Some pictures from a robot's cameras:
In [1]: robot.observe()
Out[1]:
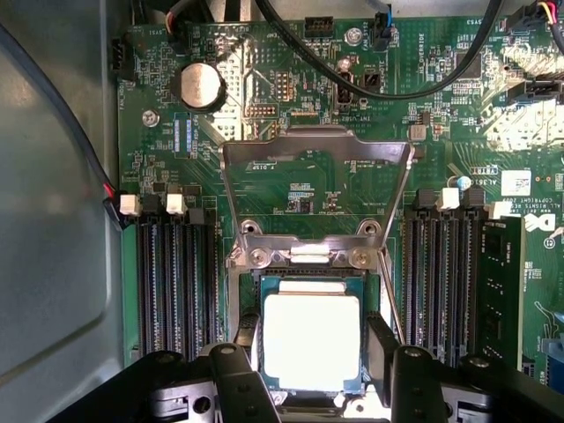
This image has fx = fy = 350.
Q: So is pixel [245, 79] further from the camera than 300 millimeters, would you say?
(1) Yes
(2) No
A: 2
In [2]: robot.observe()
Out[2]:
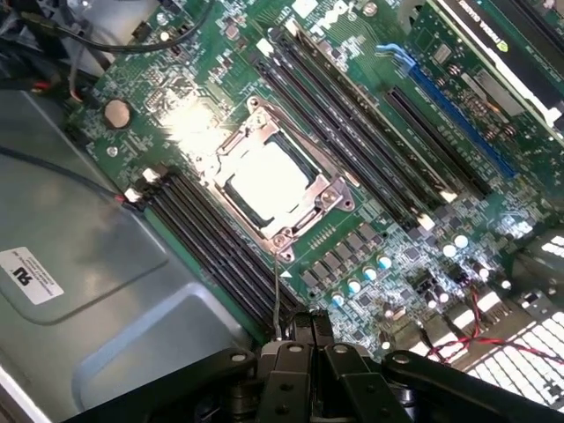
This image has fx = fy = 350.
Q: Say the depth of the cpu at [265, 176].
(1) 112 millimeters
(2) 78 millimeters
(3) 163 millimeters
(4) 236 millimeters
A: 4
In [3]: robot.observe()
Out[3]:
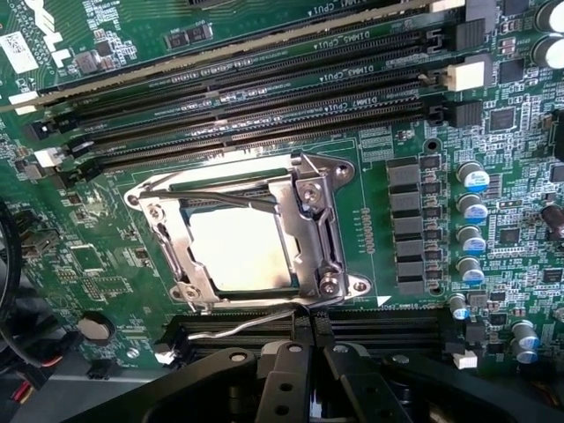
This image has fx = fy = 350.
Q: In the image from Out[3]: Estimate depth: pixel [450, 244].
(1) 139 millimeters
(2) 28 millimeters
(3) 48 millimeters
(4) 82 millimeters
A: 1
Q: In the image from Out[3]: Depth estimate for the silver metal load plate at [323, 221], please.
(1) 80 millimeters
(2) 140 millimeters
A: 2
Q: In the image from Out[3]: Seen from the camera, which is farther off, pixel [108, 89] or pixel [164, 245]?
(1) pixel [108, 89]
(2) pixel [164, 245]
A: 2
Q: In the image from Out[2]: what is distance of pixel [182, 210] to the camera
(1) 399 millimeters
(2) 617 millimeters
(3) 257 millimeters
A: 3
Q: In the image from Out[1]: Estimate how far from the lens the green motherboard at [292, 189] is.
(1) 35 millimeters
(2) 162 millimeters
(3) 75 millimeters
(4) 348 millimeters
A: 2
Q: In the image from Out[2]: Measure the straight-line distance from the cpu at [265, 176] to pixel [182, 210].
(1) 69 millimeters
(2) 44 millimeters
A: 1
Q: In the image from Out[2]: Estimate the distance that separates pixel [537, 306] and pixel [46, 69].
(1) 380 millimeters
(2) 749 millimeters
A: 1
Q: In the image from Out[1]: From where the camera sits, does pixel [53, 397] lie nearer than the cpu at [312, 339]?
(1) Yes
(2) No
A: 1
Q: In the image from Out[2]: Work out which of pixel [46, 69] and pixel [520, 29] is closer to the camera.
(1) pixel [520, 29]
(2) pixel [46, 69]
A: 1
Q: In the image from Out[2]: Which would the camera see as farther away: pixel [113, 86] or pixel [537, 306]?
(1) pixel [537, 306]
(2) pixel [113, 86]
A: 2
